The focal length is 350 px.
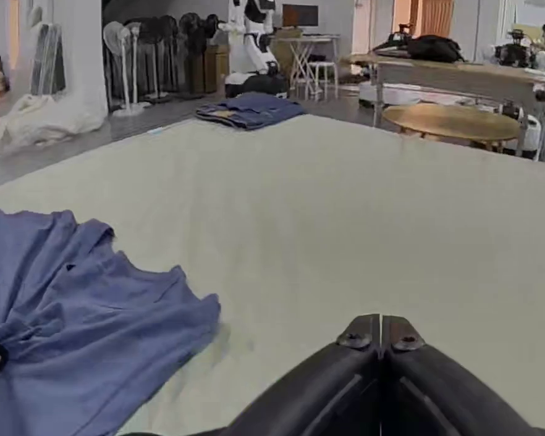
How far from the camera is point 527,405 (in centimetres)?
20.9

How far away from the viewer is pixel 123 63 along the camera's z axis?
354.9 centimetres

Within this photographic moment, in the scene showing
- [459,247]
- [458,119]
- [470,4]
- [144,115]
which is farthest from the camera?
[470,4]

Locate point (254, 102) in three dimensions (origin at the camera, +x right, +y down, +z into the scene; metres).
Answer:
(-0.064, -0.349, 1.053)

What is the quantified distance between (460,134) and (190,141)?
44.98 inches

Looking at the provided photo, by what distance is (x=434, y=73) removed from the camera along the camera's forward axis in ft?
4.204

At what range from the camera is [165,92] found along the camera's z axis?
4713mm

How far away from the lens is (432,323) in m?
0.312

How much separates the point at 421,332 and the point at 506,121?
1721 millimetres

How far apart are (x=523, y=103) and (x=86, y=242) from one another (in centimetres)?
156.3

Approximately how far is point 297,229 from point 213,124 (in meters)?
0.598

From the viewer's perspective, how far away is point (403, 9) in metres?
5.576

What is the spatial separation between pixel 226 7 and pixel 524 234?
200.76 inches

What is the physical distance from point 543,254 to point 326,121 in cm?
75.7

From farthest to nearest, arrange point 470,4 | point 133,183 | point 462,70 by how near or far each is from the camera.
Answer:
point 470,4
point 462,70
point 133,183

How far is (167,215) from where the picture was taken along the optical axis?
0.542m

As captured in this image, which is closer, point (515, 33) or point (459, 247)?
point (459, 247)

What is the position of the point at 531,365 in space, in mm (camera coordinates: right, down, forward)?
(218, 146, 240)

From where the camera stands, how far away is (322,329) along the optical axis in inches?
12.94

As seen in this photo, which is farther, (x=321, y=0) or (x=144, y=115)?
(x=321, y=0)

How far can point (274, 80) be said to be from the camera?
3.619m

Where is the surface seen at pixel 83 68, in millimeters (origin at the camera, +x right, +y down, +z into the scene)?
(-2178, -1484, 3366)

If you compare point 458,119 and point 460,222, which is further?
point 458,119
